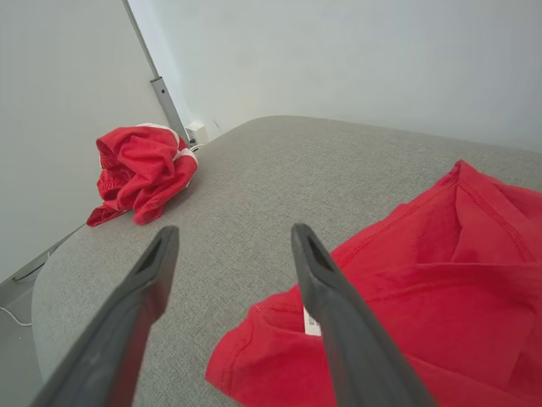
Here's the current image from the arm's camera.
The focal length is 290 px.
Camera distance of the red cloth @ column 486, row 286? Measure in inches. Roughly is fine. Digits only.
Answer:
6
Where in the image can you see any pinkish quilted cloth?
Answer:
not visible
